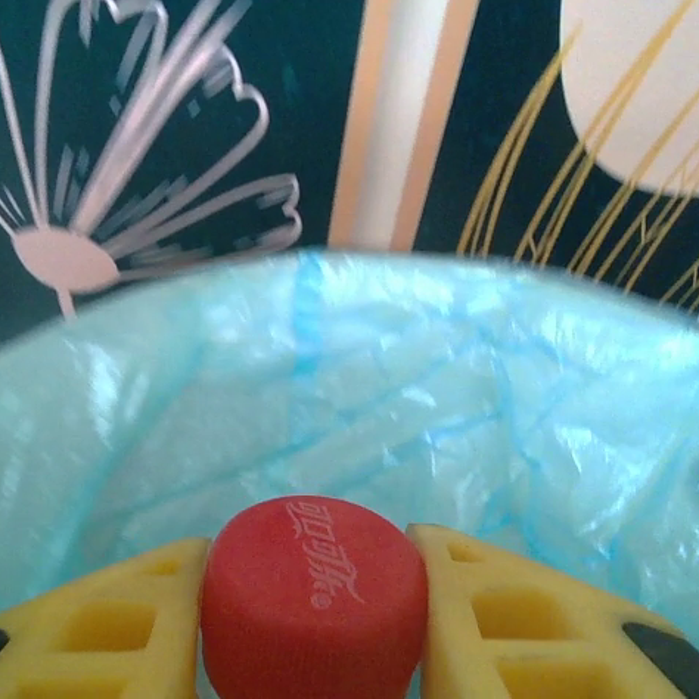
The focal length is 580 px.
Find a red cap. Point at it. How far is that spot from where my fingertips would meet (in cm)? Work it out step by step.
Where the fingertips would meet: pixel (305, 566), depth ≈ 9.3 cm
Red cap: pixel (314, 587), depth ≈ 7.1 cm
Ahead = object depth - fingertip depth = 7.1 - 9.3 = -2.2 cm
Right of the fingertips ≈ 0.1 cm
Down from the fingertips ≈ -0.5 cm
Total distance = √(ahead² + right² + down²) = √((-2.2)² + 0.1² + (-0.5)²) = 2.3 cm
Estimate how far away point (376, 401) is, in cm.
19.0
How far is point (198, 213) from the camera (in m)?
0.24
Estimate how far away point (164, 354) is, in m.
0.15
